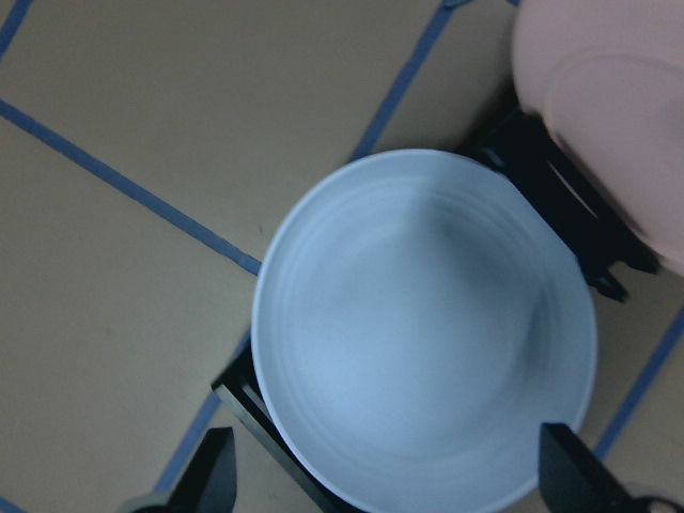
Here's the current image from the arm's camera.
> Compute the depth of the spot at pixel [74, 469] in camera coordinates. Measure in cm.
Looks like 35.6 cm.
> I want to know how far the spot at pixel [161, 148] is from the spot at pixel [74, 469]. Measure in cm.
About 23.8 cm, straight-line.
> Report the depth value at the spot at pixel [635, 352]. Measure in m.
Looks like 0.336 m.
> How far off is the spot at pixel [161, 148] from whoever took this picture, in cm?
Looks like 32.6 cm.
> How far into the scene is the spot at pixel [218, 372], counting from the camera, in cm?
It's roughly 34.4 cm from the lens.
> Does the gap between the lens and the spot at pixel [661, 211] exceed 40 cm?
no
